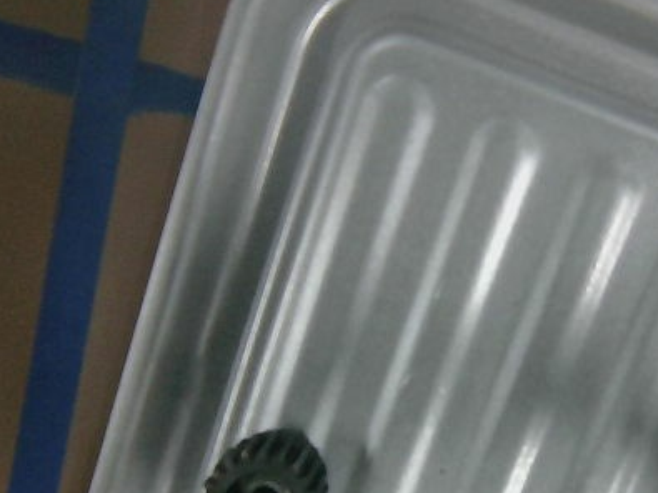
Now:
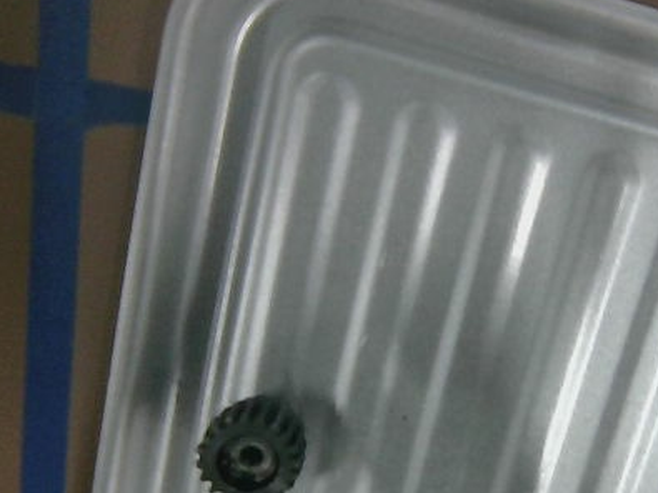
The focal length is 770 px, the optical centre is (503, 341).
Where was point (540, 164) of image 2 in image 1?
[629, 200]
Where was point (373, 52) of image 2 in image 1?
[456, 58]
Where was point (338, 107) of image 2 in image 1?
[410, 115]
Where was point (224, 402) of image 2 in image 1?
[242, 432]
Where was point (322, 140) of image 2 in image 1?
[387, 151]
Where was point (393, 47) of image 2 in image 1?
[479, 55]
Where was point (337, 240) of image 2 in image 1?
[390, 264]
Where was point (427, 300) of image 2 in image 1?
[483, 341]
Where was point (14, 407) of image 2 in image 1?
[11, 412]
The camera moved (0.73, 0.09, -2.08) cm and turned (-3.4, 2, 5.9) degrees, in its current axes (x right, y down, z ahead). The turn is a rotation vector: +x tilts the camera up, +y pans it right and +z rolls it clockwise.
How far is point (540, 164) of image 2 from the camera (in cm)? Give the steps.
In image 1: (629, 200)
Lens distortion: small
Without the rotation = (629, 200) rotated by (3.4, -2, -5.9) degrees = (585, 142)
Shift in x = 585 − 540 = 45 px
Pixels from centre = 585 − 503 = 82 px
Depth = (focal length × move right − pixels from centre × move ahead) ÷ shift = (770 × 0.73 − 82 × (-2.08)) ÷ 45 = (562.1 − (-170.56)) ÷ 45 = 732.66 ÷ 45 = 16.3 cm
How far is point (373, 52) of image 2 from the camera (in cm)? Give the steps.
In image 1: (456, 58)
Lens distortion: small
Without the rotation = (456, 58) rotated by (3.4, -2, -5.9) degrees = (395, 12)
Shift in y = 12 − 52 = -40 px
Pixels from centre = 12 − 341 = -329 px
Depth = (focal length × move down − pixels from centre × move ahead) ÷ shift = (770 × 0.09 − (-329) × (-2.08)) ÷ (-40) = (69.3 − 684.32) ÷ (-40) = -615.02 ÷ (-40) = 15.4 cm
